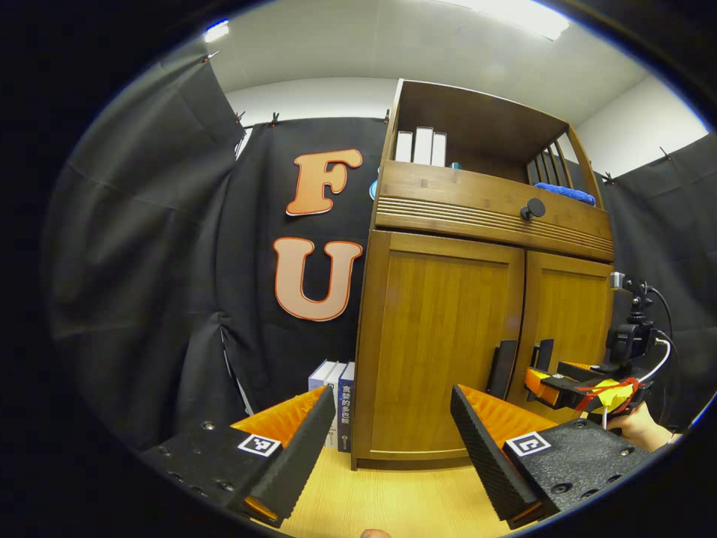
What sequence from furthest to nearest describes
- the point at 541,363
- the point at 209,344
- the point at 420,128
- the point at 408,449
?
1. the point at 209,344
2. the point at 420,128
3. the point at 408,449
4. the point at 541,363

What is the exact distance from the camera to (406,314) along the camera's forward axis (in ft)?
1.17

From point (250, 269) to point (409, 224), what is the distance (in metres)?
0.69

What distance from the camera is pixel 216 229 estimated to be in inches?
30.10

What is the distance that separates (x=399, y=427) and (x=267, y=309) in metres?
0.67

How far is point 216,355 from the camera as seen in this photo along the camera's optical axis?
28.23 inches

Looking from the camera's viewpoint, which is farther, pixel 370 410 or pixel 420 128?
pixel 420 128

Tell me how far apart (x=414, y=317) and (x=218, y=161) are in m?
0.94

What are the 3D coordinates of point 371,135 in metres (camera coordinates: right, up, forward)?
(0.032, 0.626, 0.847)

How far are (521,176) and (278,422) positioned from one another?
3.504 feet

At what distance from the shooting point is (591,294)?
0.31m

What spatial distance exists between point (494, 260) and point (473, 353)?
0.597 feet

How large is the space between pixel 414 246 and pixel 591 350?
1.559 feet

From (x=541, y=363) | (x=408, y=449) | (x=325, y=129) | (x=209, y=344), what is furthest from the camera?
(x=325, y=129)

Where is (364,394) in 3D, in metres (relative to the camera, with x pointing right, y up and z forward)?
(0.002, -0.234, 0.346)

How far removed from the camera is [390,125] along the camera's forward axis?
437 mm

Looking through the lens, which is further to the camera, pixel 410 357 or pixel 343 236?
pixel 343 236

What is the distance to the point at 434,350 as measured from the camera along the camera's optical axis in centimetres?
34.8

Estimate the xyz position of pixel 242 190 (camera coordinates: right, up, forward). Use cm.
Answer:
(-47.5, 34.9, 83.2)

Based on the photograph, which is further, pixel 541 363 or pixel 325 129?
pixel 325 129

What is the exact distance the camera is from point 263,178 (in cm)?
87.1

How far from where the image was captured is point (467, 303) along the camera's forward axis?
1.152ft

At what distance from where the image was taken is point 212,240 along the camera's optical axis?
0.75 m
